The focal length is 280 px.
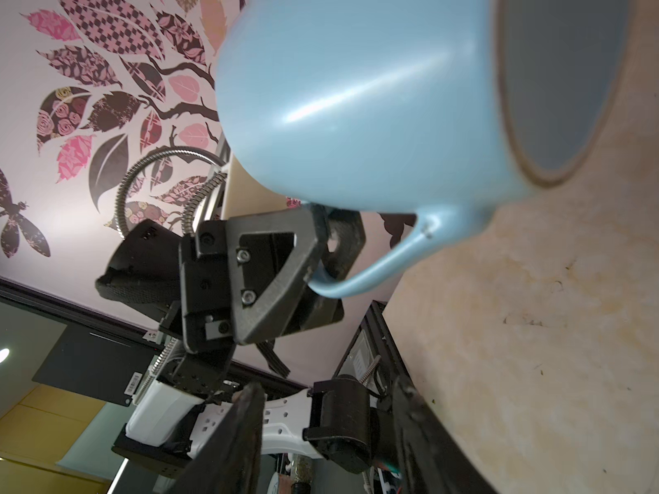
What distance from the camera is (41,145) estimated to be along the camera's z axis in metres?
0.531

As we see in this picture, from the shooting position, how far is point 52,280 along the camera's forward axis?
0.614 meters

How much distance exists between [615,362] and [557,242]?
12.2 centimetres

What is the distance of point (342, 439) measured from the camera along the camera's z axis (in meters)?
0.335

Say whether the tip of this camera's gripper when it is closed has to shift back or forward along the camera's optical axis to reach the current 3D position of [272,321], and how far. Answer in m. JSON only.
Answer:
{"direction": "forward", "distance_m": 0.040}

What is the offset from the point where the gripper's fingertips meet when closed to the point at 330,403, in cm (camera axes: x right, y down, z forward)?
(0.3, 14.0, 26.5)

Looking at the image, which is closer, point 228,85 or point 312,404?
point 228,85

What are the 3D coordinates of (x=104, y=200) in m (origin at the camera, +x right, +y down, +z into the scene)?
(-0.474, -0.093, 0.572)

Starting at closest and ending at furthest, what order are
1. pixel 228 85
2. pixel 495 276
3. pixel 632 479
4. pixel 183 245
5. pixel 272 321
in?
1. pixel 228 85
2. pixel 272 321
3. pixel 183 245
4. pixel 632 479
5. pixel 495 276

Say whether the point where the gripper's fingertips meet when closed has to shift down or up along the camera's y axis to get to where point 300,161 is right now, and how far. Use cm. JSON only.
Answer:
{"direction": "up", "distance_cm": 7.0}

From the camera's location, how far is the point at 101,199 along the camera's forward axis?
57.1 cm

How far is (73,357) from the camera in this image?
0.721 meters

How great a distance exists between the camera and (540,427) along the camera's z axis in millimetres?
264

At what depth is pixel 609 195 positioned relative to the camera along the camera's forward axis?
10.86 inches

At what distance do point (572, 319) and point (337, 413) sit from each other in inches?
10.60

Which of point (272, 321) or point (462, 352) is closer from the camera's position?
point (272, 321)

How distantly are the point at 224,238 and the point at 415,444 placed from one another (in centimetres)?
13.0

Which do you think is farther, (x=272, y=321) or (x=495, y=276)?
(x=495, y=276)

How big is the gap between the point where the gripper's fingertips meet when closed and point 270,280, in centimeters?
6.9

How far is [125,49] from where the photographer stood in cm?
49.3

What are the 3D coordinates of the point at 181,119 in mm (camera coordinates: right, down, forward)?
(-295, -238, 536)

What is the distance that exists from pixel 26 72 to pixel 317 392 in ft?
2.425

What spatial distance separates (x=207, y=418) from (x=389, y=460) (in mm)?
242

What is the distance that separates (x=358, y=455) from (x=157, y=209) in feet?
1.853

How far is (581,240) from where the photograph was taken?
11.27 inches

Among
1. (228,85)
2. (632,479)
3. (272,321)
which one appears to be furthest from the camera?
(632,479)

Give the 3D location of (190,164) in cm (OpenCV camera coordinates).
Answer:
(-29.0, -16.2, 56.5)
